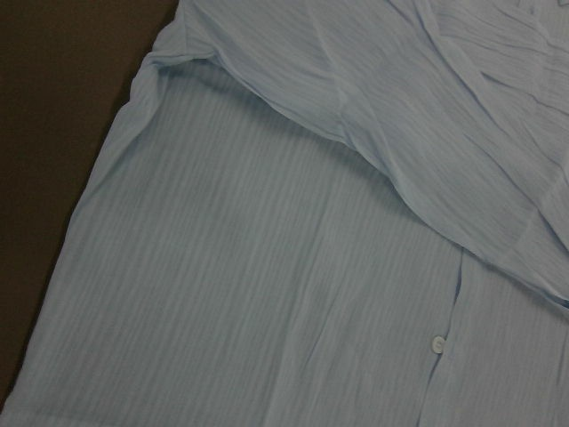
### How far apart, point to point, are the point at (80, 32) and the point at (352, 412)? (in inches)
11.7 inches

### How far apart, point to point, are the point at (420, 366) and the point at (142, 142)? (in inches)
9.6 inches

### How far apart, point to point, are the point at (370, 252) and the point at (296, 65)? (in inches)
5.5 inches

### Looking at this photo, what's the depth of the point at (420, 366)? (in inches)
11.8 inches

